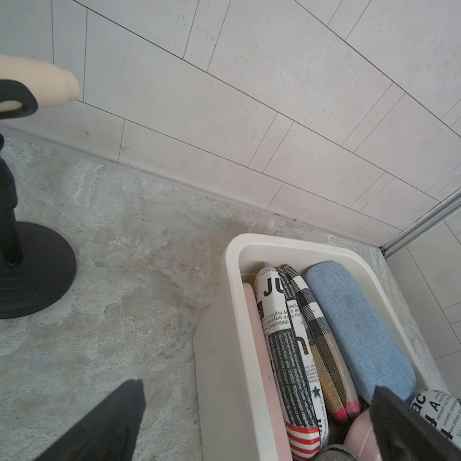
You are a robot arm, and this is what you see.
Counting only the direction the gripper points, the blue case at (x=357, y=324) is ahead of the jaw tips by 16.4 centimetres.
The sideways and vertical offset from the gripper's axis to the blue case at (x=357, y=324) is 11.3 centimetres right and 12.8 centimetres down.
